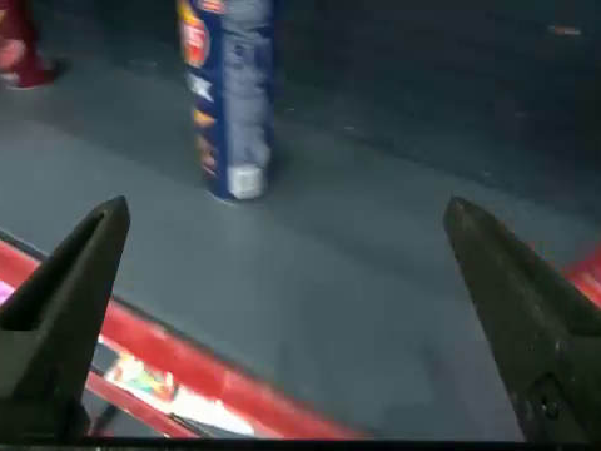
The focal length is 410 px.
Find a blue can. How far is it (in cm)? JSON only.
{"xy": [224, 25], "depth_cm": 25.6}
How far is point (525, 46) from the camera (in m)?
0.340
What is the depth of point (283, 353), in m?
0.304
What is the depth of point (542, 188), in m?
0.404
